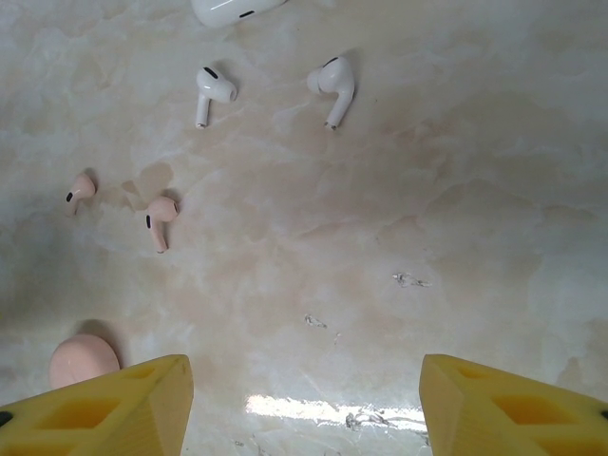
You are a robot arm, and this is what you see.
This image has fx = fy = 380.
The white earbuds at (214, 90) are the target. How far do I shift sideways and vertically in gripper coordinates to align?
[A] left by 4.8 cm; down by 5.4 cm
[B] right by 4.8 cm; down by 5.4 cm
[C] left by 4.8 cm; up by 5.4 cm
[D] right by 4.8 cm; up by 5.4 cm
C
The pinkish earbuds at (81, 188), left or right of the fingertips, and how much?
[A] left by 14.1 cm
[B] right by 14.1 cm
A
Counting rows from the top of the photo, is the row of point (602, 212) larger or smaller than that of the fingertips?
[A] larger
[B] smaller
B
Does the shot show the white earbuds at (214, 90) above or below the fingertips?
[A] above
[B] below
A
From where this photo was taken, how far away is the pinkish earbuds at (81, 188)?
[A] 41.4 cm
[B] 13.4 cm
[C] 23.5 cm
C
